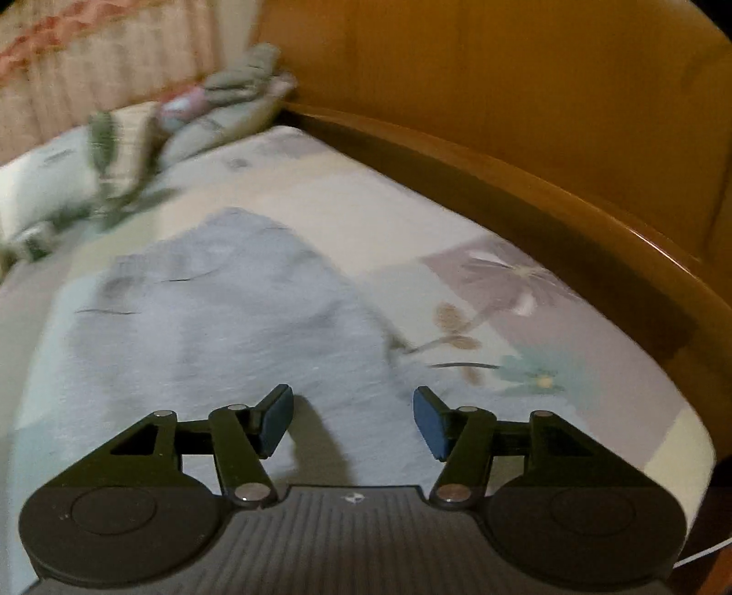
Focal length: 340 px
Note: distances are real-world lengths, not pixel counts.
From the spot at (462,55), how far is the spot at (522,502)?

That's roughly 35.4 centimeters.

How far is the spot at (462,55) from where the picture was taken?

Roughly 24.7 centimeters.

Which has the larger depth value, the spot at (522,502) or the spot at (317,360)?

The spot at (317,360), it's more distant.

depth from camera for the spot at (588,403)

The spot at (588,403) sits about 15.6 centimeters away.

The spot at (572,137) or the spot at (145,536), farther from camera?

I'd go with the spot at (572,137).

